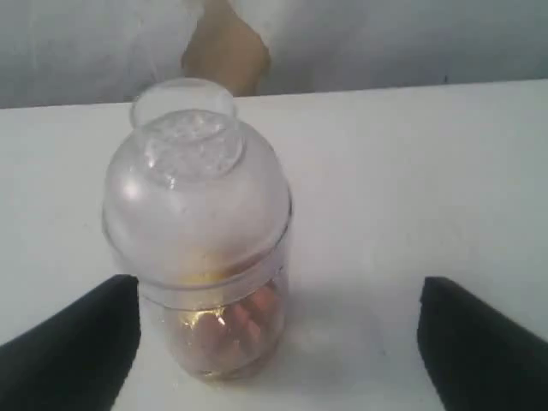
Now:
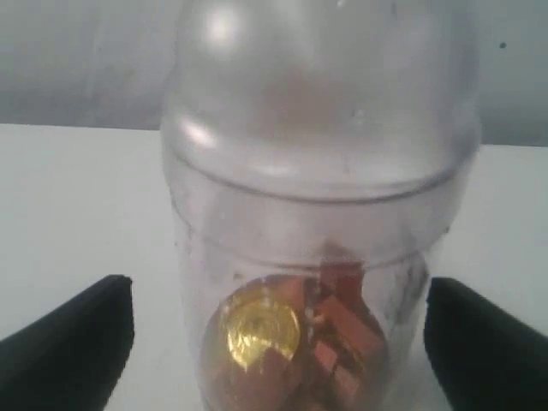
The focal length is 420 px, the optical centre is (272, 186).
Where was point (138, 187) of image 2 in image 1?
[103, 166]
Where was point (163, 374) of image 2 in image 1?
[146, 323]
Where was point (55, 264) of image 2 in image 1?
[50, 247]
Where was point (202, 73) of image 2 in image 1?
[142, 44]
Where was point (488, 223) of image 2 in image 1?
[391, 167]
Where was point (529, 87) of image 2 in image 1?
[438, 30]
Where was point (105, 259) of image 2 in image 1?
[88, 238]
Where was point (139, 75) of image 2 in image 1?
[83, 51]
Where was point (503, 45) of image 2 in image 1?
out of view
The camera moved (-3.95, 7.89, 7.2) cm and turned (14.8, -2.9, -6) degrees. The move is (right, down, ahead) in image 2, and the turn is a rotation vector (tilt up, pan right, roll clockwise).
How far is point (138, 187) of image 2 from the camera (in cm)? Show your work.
Match in image 1: (103, 166)
Lens distortion: small
With the camera's turn undone = (103, 166) rotated by (-14.8, 2.9, 6) degrees = (122, 258)
Disparity in y = 258 − 187 = 71 px
Pixels from centre = 258 − 186 = 72 px
Depth = (focal length × move down − pixels from centre × move ahead) ÷ disparity = (420 × 7.89 − 72 × 7.2) ÷ 71 = (3313.8 − 518.4) ÷ 71 = 2795.4 ÷ 71 = 39.4 cm
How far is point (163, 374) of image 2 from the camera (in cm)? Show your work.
Match in image 1: (146, 323)
Lens distortion: small
With the camera's turn undone = (146, 323) rotated by (-14.8, 2.9, 6) degrees = (134, 438)
Disparity in y = 438 − 374 = 64 px
Pixels from centre = 438 − 186 = 252 px
Depth = (focal length × move down − pixels from centre × move ahead) ÷ disparity = (420 × 7.89 − 252 × 7.2) ÷ 64 = (3313.8 − 1814.4) ÷ 64 = 1499.4 ÷ 64 = 23.4 cm
